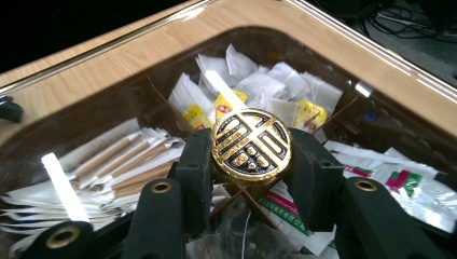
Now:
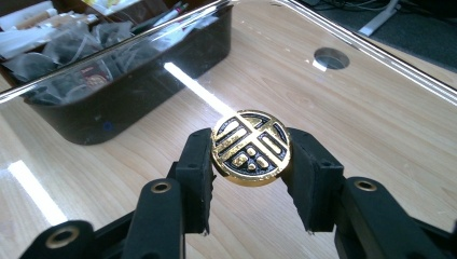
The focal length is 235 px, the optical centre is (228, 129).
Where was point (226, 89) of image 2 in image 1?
out of view
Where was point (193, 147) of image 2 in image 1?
on the gripper
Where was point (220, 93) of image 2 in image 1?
out of view
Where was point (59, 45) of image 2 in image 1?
out of view
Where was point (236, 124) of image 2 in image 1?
moved
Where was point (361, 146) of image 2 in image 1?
out of view
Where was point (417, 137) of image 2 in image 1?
out of view
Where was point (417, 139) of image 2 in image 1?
out of view
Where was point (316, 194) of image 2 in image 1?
on the gripper
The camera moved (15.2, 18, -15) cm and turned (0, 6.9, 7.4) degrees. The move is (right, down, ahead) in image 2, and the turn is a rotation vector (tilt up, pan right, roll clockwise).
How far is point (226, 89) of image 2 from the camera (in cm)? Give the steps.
Same point in image 1: out of view, so can't triangulate
Estimated depth ≈ 29.6 cm
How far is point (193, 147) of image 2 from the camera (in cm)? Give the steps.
Same point in image 1: it moves with the camera, so can't triangulate
Estimated depth ≈ 8.6 cm
